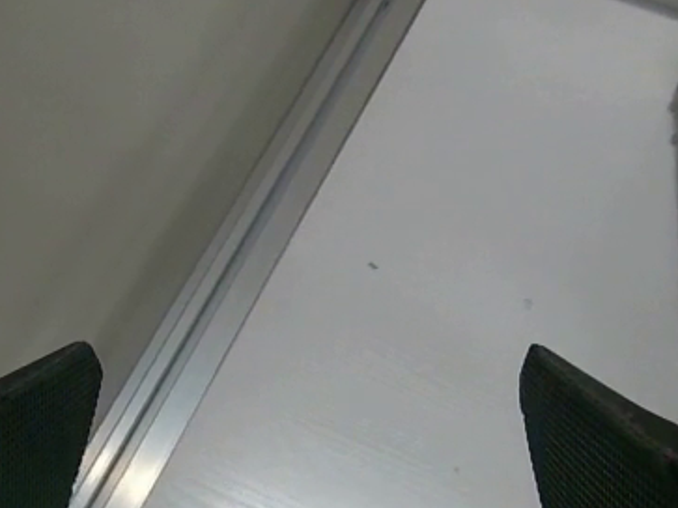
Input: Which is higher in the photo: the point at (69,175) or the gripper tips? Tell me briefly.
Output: In the photo, the point at (69,175) appears higher than the gripper tips.
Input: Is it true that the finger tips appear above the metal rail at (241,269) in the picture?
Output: No.
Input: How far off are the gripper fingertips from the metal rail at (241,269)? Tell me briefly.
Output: The metal rail at (241,269) is 33.5 cm away.
